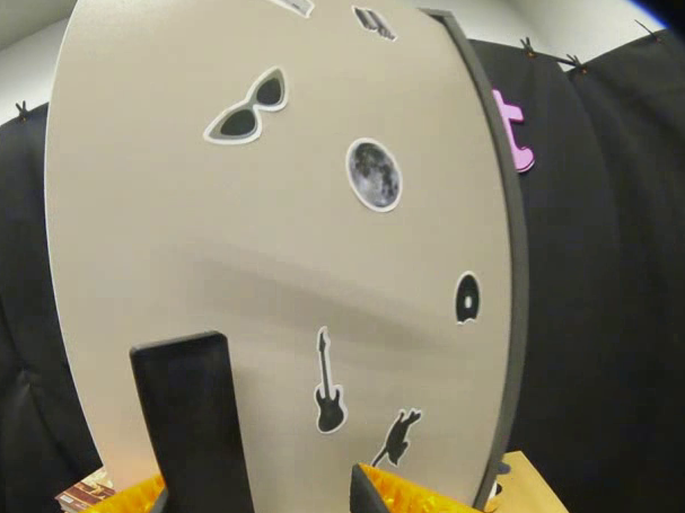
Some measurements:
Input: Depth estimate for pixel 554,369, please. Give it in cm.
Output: 83.2 cm.
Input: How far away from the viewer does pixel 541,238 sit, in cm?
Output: 85.4 cm.
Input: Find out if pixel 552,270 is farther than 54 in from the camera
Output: No.
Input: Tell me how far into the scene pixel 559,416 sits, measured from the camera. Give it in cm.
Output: 81.6 cm.
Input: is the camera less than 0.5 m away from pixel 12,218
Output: No.
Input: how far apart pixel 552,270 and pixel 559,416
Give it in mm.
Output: 456 mm.
